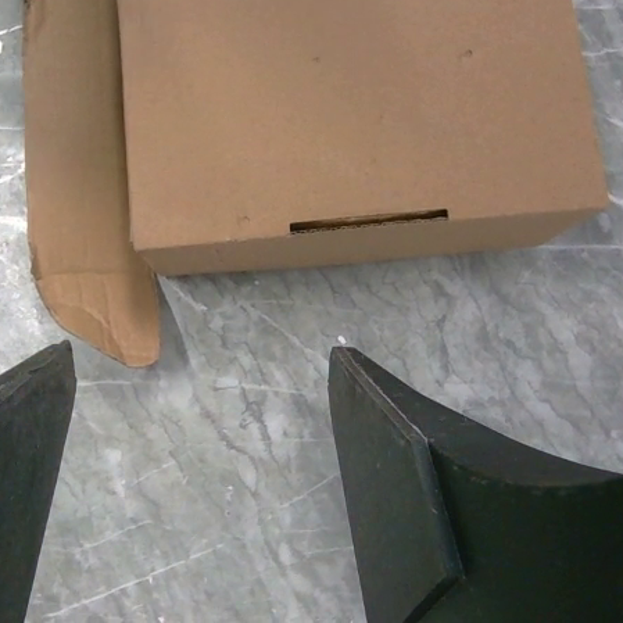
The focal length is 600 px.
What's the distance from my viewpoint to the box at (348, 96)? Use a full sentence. In camera coordinates, the box at (348, 96) has a depth of 23 cm.
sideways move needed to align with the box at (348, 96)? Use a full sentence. The lateral shift required before the jaws line up with the box at (348, 96) is 5 cm right.
